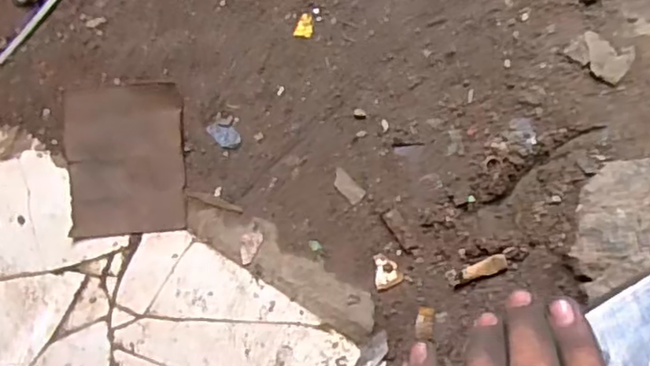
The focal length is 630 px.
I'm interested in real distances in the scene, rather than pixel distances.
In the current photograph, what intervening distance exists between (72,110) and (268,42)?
0.14 metres

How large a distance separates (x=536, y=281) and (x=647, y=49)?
172 mm

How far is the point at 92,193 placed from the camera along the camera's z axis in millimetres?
404

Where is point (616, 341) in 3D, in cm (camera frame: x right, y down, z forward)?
(13.1, 7.2, 28.7)

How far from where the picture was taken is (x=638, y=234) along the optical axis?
38.6cm

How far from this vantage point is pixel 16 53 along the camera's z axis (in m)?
0.42

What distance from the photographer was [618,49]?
42.3 cm

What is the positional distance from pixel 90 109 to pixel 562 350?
0.32 meters

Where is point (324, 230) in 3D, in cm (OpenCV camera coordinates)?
(-0.1, 3.1, 40.6)

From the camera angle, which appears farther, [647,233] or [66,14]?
[66,14]

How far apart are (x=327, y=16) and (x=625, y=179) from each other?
0.718ft

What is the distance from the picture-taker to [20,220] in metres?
0.40

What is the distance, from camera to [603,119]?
1.355 ft

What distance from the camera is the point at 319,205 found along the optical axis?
408mm

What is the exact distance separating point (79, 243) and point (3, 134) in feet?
0.29

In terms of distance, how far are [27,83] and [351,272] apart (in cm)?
24.8

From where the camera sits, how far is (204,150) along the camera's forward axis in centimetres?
41.0

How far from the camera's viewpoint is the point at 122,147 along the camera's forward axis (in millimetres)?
406

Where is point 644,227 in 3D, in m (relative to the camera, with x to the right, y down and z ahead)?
(0.194, 0.027, 0.388)
